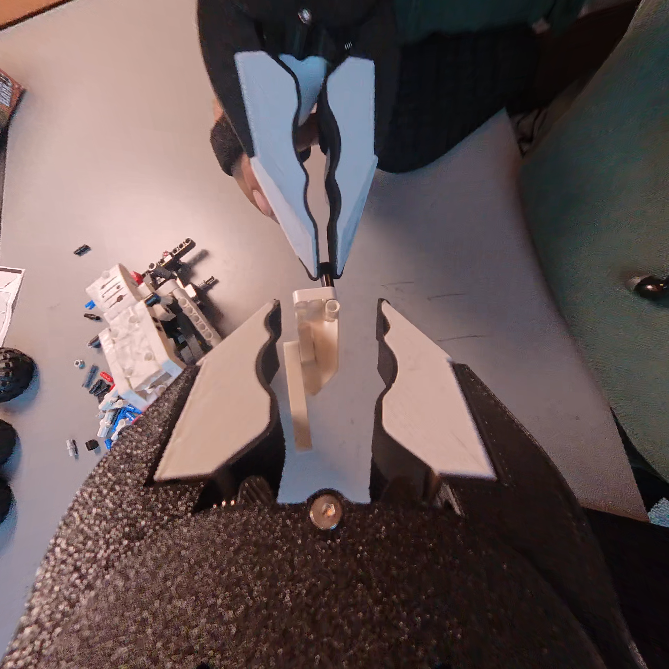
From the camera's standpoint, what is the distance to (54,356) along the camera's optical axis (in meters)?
0.30

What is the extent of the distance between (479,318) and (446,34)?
0.26 meters

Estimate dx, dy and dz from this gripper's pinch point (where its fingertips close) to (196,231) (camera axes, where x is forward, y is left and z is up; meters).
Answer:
(0.143, 0.145, 0.094)

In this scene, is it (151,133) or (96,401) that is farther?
(151,133)

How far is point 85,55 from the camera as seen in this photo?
372mm

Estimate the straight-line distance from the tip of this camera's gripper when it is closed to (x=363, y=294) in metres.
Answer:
0.10

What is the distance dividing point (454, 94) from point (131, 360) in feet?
1.10

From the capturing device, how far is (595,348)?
196 mm

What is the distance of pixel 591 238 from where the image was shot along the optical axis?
188 millimetres

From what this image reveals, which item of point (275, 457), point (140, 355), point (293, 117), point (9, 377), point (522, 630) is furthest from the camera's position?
point (9, 377)

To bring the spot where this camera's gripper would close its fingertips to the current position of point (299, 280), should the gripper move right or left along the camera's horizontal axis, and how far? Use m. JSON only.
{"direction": "left", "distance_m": 0.033}

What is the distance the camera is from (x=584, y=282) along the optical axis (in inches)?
7.74

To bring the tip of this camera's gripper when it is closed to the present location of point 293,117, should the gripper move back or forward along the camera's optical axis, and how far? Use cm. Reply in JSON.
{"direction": "back", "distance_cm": 2.1}

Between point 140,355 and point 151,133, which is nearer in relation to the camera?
point 140,355

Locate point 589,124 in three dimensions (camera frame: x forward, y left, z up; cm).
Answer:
(17.7, -16.1, 13.3)

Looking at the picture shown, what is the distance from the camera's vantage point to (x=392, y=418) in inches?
2.97

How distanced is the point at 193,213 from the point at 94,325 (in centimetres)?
15.8

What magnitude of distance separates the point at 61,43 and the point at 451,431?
0.66 m

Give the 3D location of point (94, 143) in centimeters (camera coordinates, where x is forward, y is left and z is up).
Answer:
(34.2, 29.3, 23.3)

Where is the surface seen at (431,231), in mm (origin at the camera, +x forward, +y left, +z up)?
(251, -87, 92)

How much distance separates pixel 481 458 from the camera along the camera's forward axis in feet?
0.22

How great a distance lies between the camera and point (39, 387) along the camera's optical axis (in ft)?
0.97

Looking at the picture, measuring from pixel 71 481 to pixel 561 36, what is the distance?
656 millimetres

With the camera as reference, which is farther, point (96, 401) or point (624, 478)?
point (96, 401)

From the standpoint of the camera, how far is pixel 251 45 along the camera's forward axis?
12.3 cm

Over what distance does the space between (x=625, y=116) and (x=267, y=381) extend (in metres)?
0.24

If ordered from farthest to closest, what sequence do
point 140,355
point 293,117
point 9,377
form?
point 9,377 → point 140,355 → point 293,117
